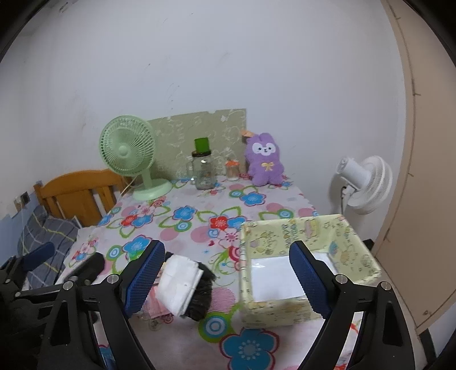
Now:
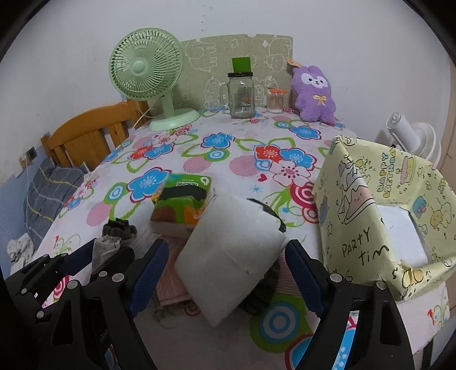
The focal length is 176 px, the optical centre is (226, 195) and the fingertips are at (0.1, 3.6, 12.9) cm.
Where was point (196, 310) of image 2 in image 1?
[170, 320]
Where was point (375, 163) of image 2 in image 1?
[277, 232]
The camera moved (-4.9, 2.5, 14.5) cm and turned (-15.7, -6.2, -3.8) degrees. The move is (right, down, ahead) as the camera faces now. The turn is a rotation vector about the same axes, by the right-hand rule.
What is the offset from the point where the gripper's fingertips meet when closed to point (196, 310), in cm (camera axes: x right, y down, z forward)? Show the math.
Match in image 1: (170, 320)
Lens distortion: too large to triangulate
Depth ≈ 13.3 cm
Right of the camera ≈ -2.8 cm
Down from the camera ≈ 10.5 cm
From the fingertips = (right, down, depth) - fingertips = (-2.8, 10.5, 13.3) - (0.1, 3.6, 12.9) = (-2.9, 6.9, 0.4) cm
If I closed now, would that point be between the fingertips? no
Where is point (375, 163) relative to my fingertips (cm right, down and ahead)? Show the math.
Match in image 1: (277, 232)
Lens distortion: too large to triangulate
Depth ≈ 14.9 cm
Right of the camera ≈ 17.5 cm
Down from the camera ≈ -3.8 cm
From the fingertips = (right, down, depth) - fingertips = (17.5, -3.8, 14.9) - (0.1, 3.6, 12.9) = (17.4, -7.4, 2.0) cm
If I closed now, would that point be between the fingertips? no
